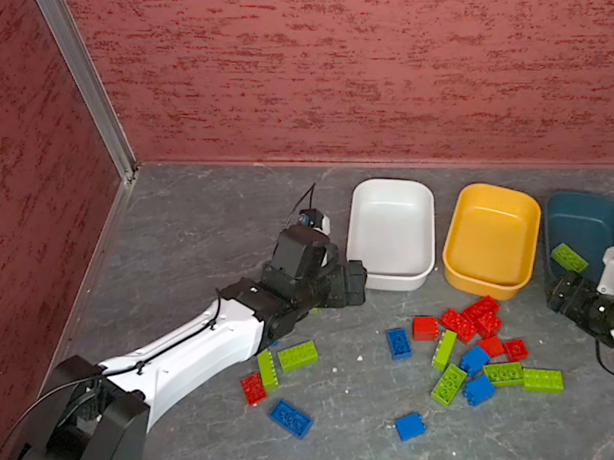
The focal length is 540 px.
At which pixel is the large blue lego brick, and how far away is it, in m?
(291, 420), 0.859 m
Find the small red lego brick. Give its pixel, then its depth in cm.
(252, 387), 89.1 cm
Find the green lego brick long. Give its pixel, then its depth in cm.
(291, 359), 92.3 cm
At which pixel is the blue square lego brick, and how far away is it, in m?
(410, 426), 0.870 m
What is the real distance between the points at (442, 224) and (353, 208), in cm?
17.9
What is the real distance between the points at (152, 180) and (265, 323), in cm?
73.3
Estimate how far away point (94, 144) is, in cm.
115.1
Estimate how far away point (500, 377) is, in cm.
90.7
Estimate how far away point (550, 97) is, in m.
1.12
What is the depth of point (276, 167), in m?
1.25
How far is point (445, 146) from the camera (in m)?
1.23
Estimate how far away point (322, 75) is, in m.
1.08
